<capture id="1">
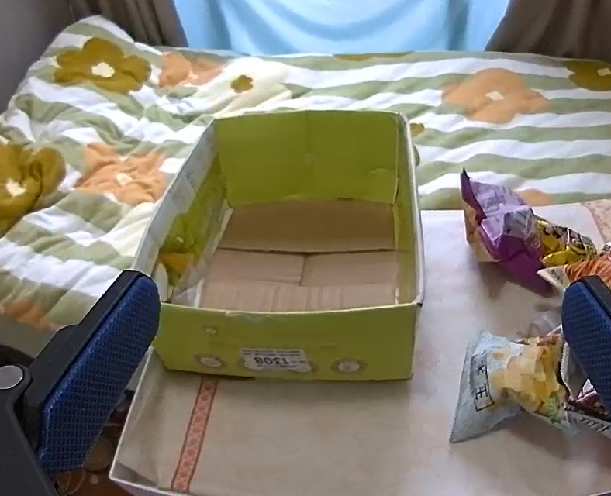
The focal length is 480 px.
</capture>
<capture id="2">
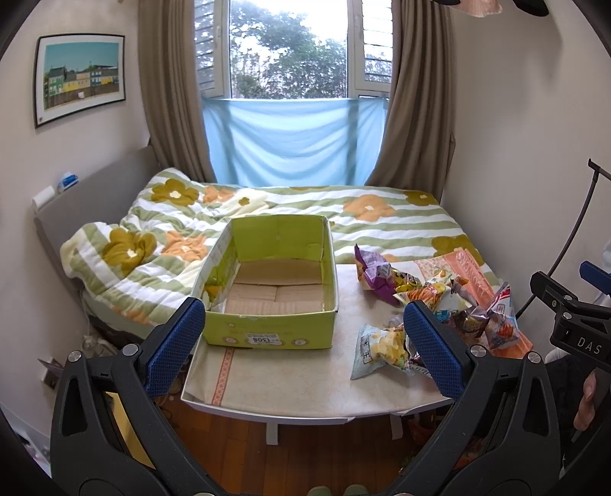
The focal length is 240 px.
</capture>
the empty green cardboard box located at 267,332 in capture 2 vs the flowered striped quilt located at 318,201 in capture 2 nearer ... the empty green cardboard box
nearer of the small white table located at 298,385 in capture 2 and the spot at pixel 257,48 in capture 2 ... the small white table located at 298,385 in capture 2
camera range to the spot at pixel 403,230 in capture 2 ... 41 inches
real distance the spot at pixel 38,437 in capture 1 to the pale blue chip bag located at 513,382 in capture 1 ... 14 inches
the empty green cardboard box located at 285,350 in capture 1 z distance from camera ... 15 inches
